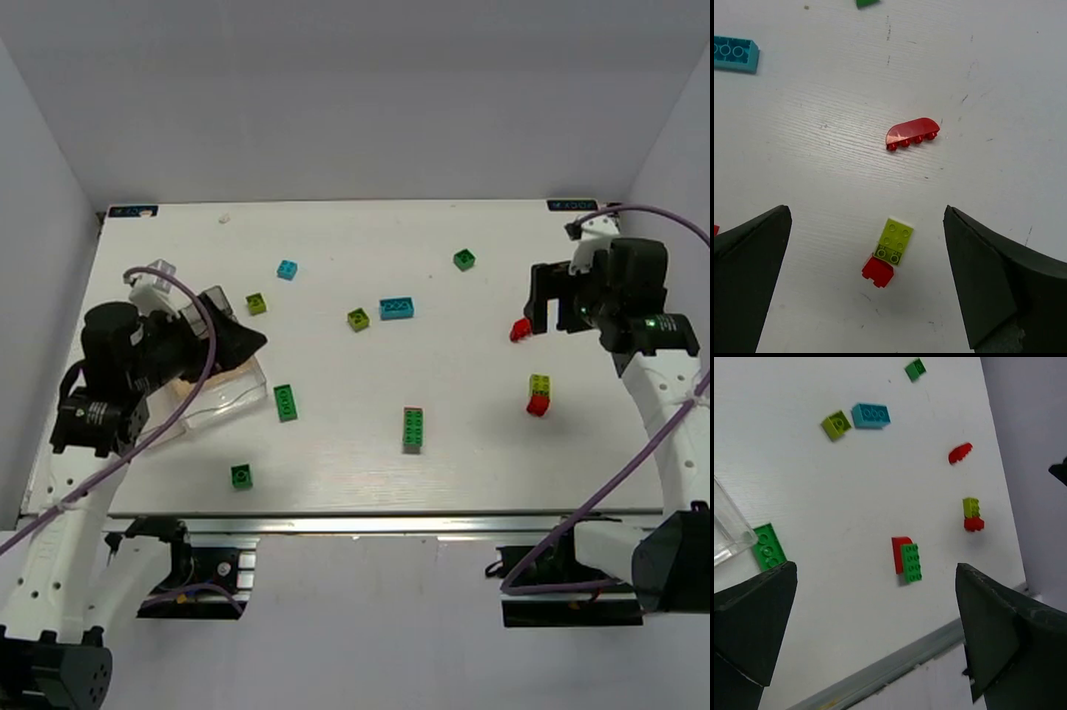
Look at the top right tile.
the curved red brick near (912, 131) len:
6 cm
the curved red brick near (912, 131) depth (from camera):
33 cm
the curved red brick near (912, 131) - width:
3 cm
